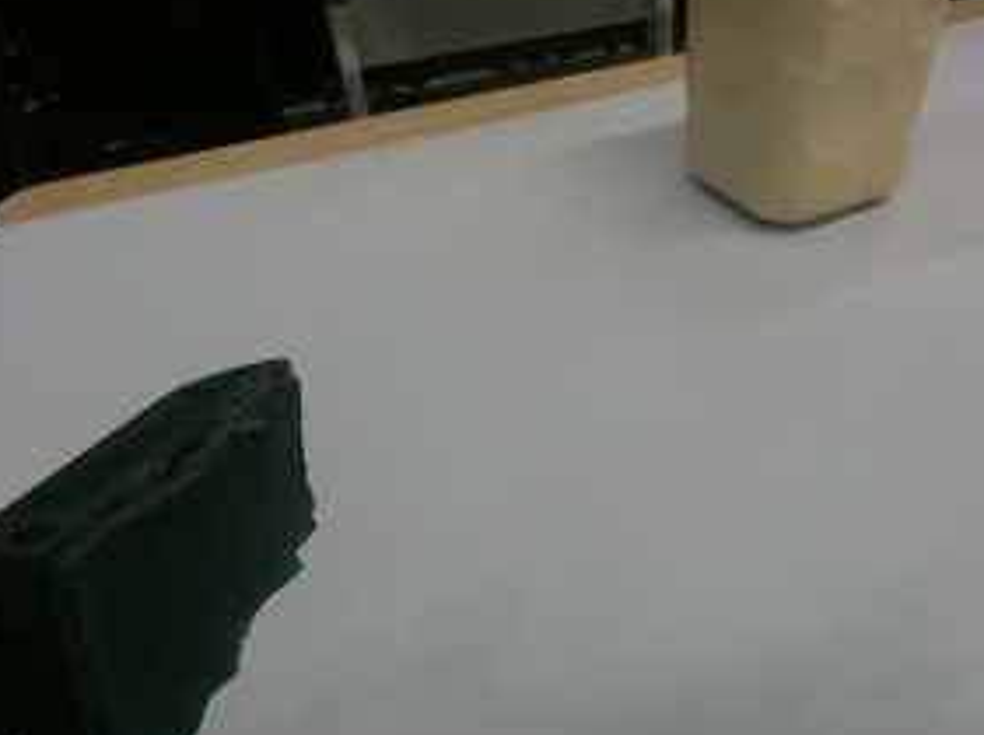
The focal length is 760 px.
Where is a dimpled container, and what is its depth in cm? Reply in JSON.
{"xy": [814, 15], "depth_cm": 27.0}
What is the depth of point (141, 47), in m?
1.501
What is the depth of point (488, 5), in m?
1.674
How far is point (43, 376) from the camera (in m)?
0.268
